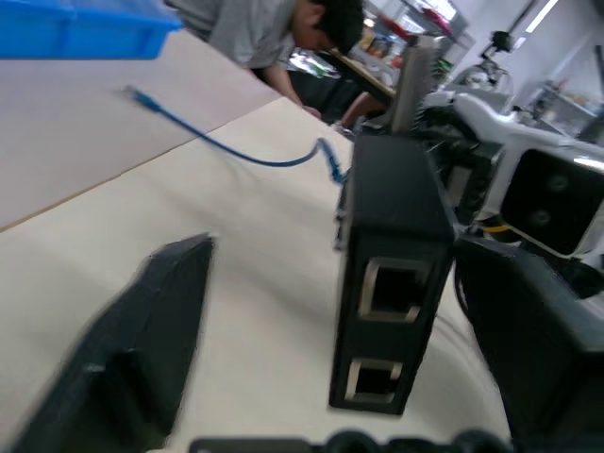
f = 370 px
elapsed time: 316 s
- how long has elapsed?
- 316 s have elapsed.
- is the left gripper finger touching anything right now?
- No, the left finger isn't touching anything, there's a clear gap between it and the black box.
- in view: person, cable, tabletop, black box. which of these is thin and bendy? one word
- Cable
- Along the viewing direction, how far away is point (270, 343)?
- 0.251 m.
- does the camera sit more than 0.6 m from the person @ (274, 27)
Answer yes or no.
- Yes.
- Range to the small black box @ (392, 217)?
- 0.088 m.
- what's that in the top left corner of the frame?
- It's a blue plastic bin.
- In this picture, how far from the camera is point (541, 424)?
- 0.070 m.
